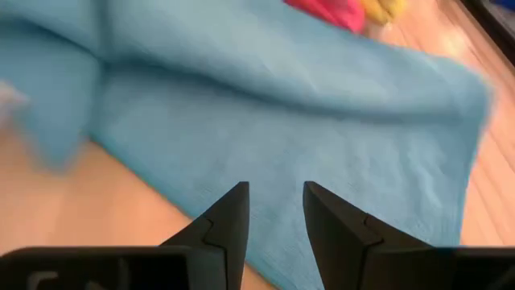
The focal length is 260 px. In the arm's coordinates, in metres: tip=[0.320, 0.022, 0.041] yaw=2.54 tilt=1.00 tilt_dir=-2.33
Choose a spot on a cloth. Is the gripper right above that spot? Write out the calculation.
Cloth: at (273, 121)
Going straight down, the gripper lands at: (252, 230)
Error right in the picture ≈ 0.014 m
Error up in the picture ≈ 0.081 m
Picture right, in the arm's axes = (cos(yaw), sin(yaw)) = (cos(2.54), sin(2.54)) = (-0.824, 0.566)
Picture up, in the arm's axes = (-sin(yaw), cos(yaw)) = (-0.566, -0.824)
Move = error right * picture right + error up * picture up = 0.014 * (-0.824, 0.566) + 0.081 * (-0.566, -0.824) = (-0.057, -0.059) m
Goal = tip + move = (0.320, 0.022) + (-0.057, -0.059) = (0.263, -0.037) m
Distance to move = sqrt((-0.057)^2 + (-0.059)^2) = 0.082 m
Lined up (within 0.02 m)? 0.082 >= 0.02, so no
